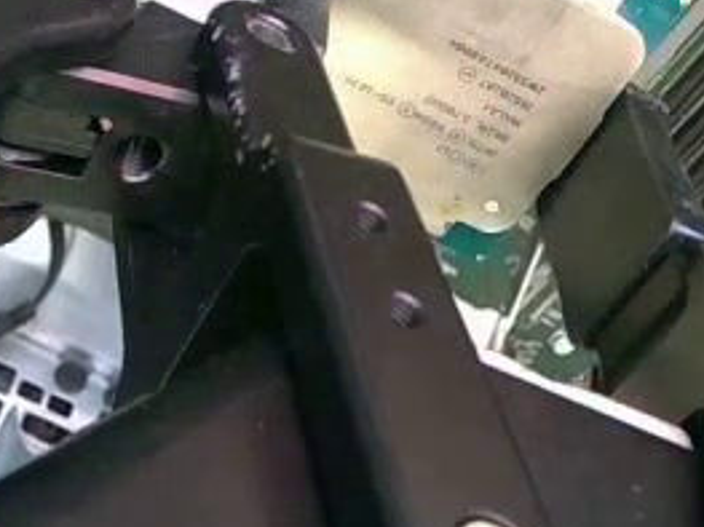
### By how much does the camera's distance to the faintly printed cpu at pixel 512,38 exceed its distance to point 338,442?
The faintly printed cpu at pixel 512,38 is 6.9 cm farther back.

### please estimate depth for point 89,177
Its depth is about 10.7 cm.

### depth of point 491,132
Approximately 14.8 cm.

